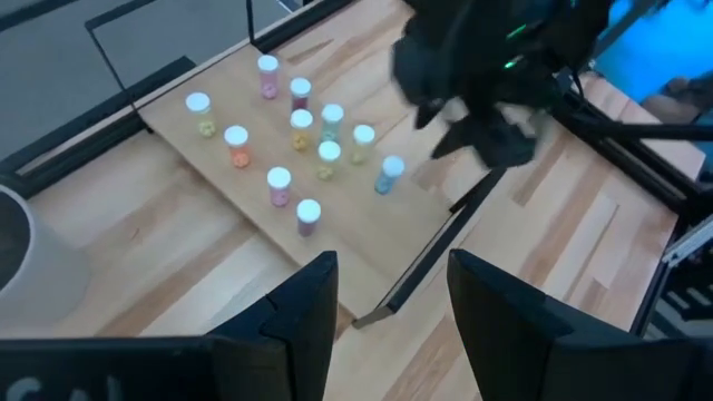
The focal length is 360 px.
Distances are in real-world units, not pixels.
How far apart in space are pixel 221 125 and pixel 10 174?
0.25 m

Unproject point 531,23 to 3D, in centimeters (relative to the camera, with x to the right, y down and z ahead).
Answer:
(10.8, -11.3, 22.4)

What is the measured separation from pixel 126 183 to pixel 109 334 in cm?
19.4

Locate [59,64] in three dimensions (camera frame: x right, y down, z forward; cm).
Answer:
(-121.2, -56.5, 144.0)

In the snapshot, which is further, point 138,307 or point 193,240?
point 193,240

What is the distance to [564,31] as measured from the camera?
0.919ft

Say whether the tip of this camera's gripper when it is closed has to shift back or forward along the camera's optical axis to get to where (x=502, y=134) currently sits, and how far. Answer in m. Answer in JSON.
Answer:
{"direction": "forward", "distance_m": 0.183}

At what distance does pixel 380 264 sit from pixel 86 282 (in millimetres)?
352

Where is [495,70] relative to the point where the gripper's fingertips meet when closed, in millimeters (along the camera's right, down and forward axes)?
(98, -125, 176)

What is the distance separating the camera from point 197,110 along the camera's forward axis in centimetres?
42.8

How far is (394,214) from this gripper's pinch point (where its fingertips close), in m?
0.38

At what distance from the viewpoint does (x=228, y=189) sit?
0.46 meters

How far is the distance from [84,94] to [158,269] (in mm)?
1380

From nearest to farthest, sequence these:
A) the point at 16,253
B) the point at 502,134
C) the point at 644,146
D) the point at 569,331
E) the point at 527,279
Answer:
the point at 569,331
the point at 502,134
the point at 16,253
the point at 527,279
the point at 644,146

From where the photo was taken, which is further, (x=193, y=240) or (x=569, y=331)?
(x=193, y=240)

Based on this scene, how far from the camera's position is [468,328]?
0.294 feet

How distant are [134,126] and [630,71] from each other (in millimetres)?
2579

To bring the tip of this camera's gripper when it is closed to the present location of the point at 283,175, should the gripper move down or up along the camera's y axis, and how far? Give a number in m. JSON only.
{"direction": "up", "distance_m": 0.052}

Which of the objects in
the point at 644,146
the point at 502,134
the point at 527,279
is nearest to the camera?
the point at 502,134

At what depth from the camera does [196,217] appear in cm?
48.2

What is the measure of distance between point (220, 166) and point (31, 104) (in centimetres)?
142.5

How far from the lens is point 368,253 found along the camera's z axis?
0.46 m

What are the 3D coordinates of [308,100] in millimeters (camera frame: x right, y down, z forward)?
(-71, -141, 491)

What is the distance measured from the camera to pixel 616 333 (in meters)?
0.06

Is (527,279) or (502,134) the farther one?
(527,279)

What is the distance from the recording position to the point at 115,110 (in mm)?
496

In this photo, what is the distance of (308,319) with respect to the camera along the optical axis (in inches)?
2.68
